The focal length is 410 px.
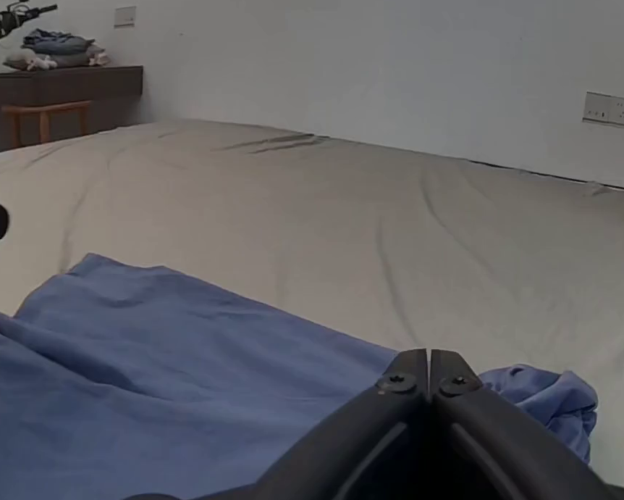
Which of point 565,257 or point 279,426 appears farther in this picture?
point 565,257

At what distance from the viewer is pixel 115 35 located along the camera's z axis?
1819 mm

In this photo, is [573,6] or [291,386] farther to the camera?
[573,6]

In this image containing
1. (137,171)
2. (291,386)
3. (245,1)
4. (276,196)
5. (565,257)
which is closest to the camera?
(291,386)

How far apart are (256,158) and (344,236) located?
0.570 metres

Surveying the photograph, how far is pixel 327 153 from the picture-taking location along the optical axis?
124.5 centimetres

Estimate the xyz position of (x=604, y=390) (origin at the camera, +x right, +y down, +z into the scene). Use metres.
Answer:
(0.268, 0.151, 0.316)

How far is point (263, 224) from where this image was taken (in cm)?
71.6

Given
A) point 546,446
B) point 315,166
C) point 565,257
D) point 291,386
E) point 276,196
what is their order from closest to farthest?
point 546,446 < point 291,386 < point 565,257 < point 276,196 < point 315,166

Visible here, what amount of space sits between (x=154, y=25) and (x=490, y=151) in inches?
63.05

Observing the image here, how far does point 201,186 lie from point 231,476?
0.728 meters

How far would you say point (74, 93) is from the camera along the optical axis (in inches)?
59.82

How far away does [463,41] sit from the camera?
3.764ft

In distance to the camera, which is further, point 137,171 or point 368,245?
point 137,171

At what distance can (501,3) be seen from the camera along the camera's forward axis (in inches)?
41.12

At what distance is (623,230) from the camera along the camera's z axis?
695mm

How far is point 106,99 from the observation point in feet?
5.520

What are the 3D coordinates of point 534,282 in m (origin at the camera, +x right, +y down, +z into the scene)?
(0.312, 0.056, 0.526)

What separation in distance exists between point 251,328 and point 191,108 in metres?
1.570

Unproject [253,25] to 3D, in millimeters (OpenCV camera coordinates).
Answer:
(-272, -854, 1463)

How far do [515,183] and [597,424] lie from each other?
89.2 centimetres

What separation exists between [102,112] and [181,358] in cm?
188.6

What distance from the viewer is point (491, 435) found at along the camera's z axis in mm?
70
